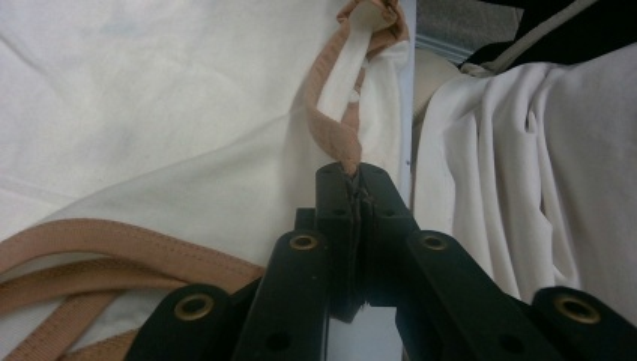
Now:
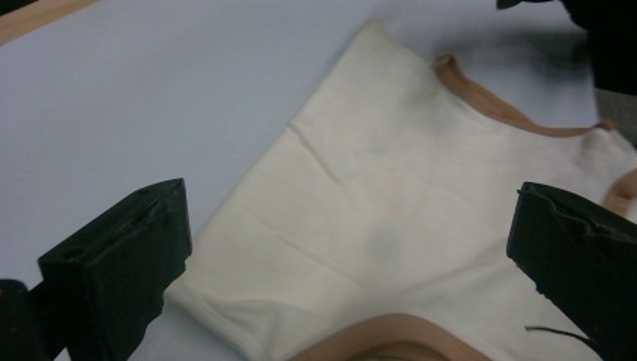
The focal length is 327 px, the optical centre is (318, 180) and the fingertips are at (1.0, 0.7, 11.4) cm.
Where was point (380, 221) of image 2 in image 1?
[108, 116]
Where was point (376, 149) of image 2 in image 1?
[119, 28]
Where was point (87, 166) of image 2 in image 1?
out of view
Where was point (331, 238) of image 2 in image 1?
[22, 147]
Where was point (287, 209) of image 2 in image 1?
out of view
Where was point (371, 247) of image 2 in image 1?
[86, 150]
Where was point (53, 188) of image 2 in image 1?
out of view
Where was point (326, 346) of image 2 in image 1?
out of view
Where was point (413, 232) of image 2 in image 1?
[154, 123]
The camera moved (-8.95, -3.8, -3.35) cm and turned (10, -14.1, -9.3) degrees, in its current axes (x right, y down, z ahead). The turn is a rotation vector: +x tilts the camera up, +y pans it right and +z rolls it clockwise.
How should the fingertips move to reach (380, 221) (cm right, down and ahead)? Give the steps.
Match in image 1: (108, 116)
Lens distortion: small
With the camera's turn undone = (108, 116) rotated by (-10, 14.1, 9.3) degrees = (218, 155)
Parallax in x = 218 - 380 = -162 px
Pixels from centre = 218 - 318 = -100 px
Depth = (focal length · move right - pixels from centre · move ahead) / parallax = (327 · (-8.95) - (-100) · (-3.35)) / (-162) = (-2926.65 - 335) / (-162) = -3261.65 / (-162) = 20.1 cm
Right of the camera = (x - centre x) · depth / focal length = (380 - 318) · 20.1 / 327 = 3.8 cm
Down from the camera = (y - centre y) · depth / focal length = (221 - 180) · 20.1 / 327 = 2.5 cm
Offset = (right, down, depth) - fingertips = (3.8, 2.5, 20.1) - (1.0, 0.7, 11.4) = (2.8, 1.8, 8.7) cm
If I closed now, would that point be between the fingertips? no
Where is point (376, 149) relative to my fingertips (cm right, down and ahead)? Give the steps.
Match in image 1: (119, 28)
Lens distortion: small
With the camera's turn undone = (119, 28) rotated by (-10, 14.1, 9.3) degrees = (243, 85)
Parallax in x = 243 - 376 = -133 px
Pixels from centre = 243 - 318 = -75 px
Depth = (focal length · move right - pixels from centre · move ahead) / parallax = (327 · (-8.95) - (-75) · (-3.35)) / (-133) = (-2926.65 - 251.25) / (-133) = -3177.9 / (-133) = 23.9 cm
Right of the camera = (x - centre x) · depth / focal length = (376 - 318) · 23.9 / 327 = 4.2 cm
Down from the camera = (y - centre y) · depth / focal length = (149 - 180) · 23.9 / 327 = -2.3 cm
Offset = (right, down, depth) - fingertips = (4.2, -2.3, 23.9) - (1.0, 0.7, 11.4) = (3.2, -3.0, 12.5) cm
If I closed now, would that point be between the fingertips? no
